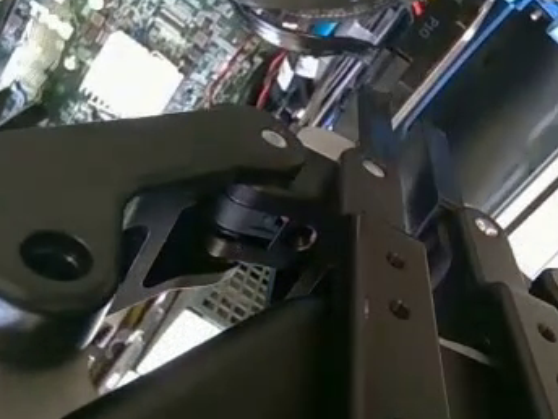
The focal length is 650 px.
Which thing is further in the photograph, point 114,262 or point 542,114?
point 542,114

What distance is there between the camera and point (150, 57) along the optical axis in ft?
1.188

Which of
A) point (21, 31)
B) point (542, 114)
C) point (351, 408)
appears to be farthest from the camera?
point (21, 31)

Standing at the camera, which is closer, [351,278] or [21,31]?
[351,278]

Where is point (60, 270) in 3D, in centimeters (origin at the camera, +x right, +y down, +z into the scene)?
(-2.4, 0.7, 7.7)

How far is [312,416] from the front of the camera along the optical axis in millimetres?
75

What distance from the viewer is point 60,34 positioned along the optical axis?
37.1cm

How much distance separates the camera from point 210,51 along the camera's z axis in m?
0.356

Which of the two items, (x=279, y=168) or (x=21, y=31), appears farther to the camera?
(x=21, y=31)

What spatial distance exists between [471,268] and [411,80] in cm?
10.7

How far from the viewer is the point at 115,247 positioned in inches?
3.11

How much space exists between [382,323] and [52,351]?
37mm

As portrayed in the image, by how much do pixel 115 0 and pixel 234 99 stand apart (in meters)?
0.082

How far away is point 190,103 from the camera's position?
370 mm

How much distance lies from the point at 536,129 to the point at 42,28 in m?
0.277

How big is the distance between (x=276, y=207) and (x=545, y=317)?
0.159 feet

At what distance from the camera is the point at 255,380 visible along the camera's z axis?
0.251ft

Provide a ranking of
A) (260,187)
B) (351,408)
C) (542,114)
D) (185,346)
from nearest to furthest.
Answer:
(351,408) < (260,187) < (542,114) < (185,346)

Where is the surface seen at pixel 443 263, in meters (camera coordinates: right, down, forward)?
(0.031, 0.010, 0.120)

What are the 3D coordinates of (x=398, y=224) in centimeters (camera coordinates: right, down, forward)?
(2.0, 0.3, 10.8)

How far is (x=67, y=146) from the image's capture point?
0.089m

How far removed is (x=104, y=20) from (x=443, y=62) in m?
0.223

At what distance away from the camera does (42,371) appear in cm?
7.5
